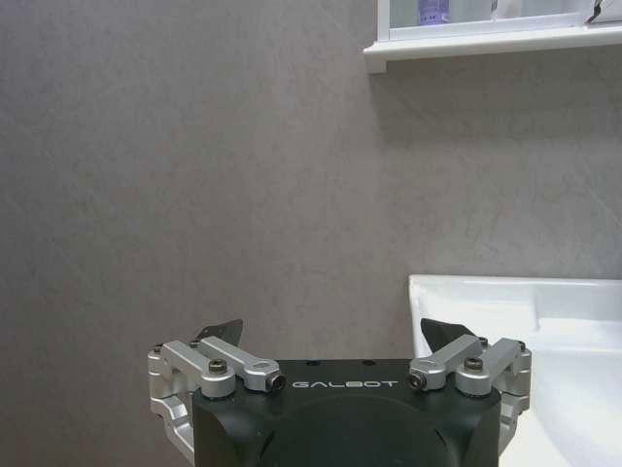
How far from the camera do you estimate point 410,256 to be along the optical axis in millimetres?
227

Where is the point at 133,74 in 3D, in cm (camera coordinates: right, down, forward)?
(-11.2, -10.2, 23.6)

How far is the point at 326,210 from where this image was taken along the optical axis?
0.754ft

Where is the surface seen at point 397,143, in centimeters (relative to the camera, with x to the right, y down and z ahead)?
(4.8, -5.3, 21.5)

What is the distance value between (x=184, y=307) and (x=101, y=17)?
192mm

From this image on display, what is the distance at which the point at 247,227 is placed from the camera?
24.1cm

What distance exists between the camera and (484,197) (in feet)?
0.695

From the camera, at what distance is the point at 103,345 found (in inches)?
11.31

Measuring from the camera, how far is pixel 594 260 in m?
0.209

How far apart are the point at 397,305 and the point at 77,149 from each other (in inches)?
9.25

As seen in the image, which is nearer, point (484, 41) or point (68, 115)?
point (484, 41)

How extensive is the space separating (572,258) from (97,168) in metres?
0.299

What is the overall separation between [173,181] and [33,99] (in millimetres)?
115

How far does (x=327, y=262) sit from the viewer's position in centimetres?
23.6

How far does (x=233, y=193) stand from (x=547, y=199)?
0.592ft

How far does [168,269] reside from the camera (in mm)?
259

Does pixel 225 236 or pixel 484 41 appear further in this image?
pixel 225 236

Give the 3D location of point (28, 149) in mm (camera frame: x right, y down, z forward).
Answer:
(-199, -62, 263)

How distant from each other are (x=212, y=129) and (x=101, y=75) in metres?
0.083

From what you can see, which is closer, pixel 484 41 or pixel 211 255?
pixel 484 41

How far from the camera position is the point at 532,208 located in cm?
20.9
